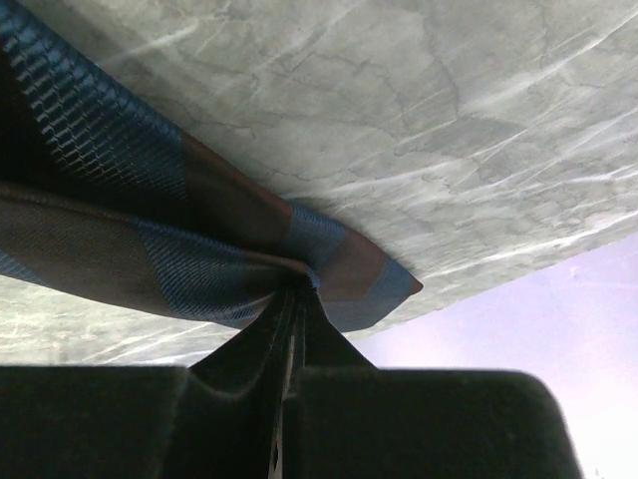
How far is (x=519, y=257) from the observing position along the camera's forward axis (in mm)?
190

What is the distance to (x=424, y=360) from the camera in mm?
257

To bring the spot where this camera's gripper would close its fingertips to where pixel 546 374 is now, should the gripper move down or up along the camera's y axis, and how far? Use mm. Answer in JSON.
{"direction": "down", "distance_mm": 51}

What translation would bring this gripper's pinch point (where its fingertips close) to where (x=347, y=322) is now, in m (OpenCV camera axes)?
(0.022, 0.022, 0.062)

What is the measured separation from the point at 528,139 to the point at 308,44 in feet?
0.21

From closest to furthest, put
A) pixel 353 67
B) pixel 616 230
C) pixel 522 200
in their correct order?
pixel 353 67 < pixel 522 200 < pixel 616 230

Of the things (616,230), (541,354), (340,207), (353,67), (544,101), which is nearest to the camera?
(353,67)

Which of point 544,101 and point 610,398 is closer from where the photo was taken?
point 544,101

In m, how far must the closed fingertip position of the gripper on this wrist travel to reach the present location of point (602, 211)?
0.12

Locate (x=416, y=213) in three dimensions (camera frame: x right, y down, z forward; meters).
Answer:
(0.028, -0.008, 0.126)

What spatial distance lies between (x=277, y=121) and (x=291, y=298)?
6.0 cm

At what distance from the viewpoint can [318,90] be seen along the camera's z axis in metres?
0.07

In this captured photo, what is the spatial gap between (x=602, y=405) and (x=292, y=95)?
0.22m

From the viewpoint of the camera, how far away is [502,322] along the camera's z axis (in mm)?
237

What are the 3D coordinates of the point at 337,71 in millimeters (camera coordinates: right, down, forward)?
(3, -28, 71)

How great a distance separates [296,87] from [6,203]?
0.05 meters

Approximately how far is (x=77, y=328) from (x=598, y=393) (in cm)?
22.8

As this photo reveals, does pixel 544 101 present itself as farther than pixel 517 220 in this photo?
No

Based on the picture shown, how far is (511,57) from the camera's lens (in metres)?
0.08

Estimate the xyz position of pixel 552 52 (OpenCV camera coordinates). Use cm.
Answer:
(4.3, -3.4, 7.9)

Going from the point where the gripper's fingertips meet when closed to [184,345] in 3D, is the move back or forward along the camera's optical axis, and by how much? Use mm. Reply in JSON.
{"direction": "forward", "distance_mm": 46}

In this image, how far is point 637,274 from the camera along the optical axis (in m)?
0.20

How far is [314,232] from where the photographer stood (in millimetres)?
115

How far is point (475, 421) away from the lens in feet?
0.10

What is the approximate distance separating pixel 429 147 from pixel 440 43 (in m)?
0.03

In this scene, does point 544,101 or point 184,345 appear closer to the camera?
point 544,101

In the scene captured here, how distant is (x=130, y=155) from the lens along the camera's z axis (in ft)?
0.24
